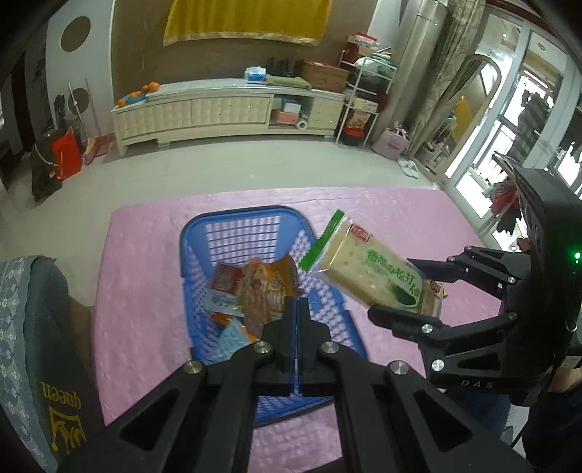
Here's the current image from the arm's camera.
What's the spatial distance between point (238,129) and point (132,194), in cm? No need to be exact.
82
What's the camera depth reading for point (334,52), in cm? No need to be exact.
128
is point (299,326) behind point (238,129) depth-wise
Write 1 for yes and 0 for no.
0
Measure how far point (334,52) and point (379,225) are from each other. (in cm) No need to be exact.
167
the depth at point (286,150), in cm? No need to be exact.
144
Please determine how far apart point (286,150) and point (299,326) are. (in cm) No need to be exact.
150
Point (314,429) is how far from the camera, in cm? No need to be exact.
23
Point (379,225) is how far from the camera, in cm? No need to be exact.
52
